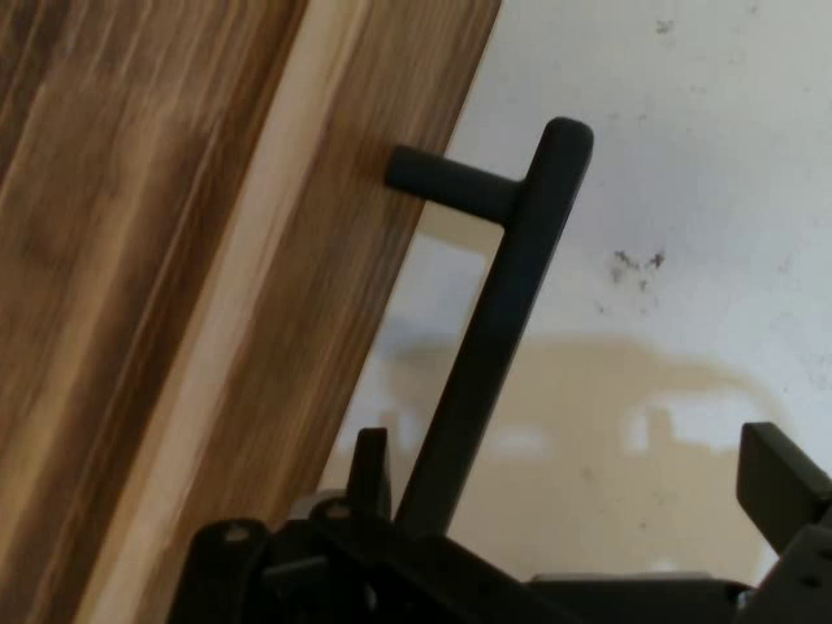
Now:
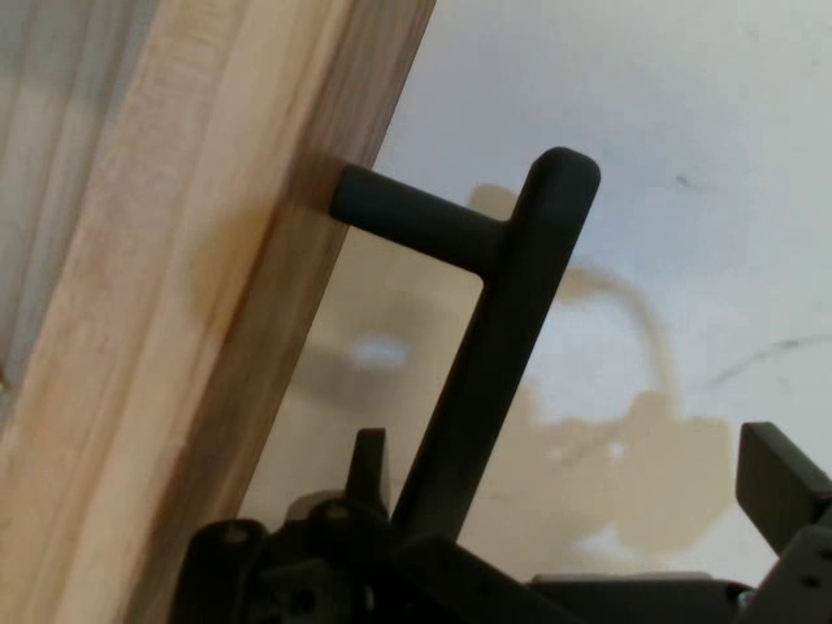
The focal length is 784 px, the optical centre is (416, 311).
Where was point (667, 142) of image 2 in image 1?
out of view
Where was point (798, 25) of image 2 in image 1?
out of view
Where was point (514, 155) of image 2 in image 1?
out of view
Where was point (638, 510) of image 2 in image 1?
out of view
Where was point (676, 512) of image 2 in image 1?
out of view
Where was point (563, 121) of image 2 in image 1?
out of view
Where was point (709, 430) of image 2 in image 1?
out of view
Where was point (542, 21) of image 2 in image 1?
out of view
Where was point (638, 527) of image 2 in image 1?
out of view
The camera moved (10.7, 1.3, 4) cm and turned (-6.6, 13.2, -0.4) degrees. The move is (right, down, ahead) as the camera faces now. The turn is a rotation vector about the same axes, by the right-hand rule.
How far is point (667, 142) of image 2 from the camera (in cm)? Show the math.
Match in image 1: out of view, so can't triangulate
Depth ≈ 24.1 cm
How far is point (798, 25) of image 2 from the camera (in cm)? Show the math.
Match in image 1: out of view, so can't triangulate
Depth ≈ 23.9 cm
